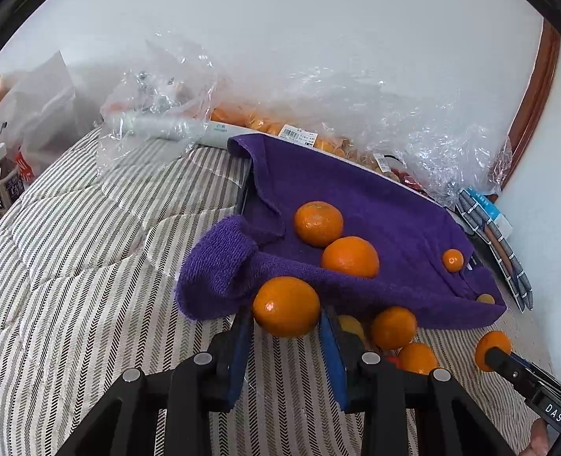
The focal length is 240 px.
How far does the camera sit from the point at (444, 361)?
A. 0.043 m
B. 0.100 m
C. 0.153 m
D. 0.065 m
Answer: C
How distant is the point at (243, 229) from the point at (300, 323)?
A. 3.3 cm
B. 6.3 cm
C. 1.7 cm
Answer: B
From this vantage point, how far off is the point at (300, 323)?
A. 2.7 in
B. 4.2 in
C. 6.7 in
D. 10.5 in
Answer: B
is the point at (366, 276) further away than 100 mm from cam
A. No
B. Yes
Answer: B
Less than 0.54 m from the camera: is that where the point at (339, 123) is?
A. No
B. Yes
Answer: B
